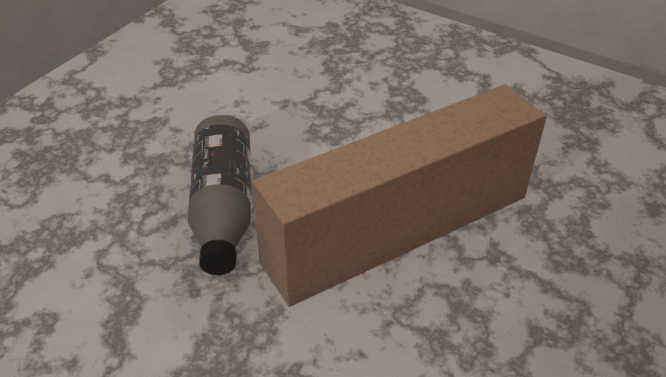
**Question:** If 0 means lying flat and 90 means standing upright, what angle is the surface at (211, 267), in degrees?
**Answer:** roughly 90 deg

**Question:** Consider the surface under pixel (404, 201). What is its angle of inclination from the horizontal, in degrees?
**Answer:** roughly 90 deg

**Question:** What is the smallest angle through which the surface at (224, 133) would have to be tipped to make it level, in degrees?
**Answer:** roughly 11 deg

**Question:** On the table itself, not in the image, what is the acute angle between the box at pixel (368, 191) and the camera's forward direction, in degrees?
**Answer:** roughly 59 deg

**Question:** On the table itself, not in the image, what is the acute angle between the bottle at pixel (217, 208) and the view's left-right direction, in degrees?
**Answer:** roughly 85 deg

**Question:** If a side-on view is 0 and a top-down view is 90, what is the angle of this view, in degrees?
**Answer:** roughly 44 deg

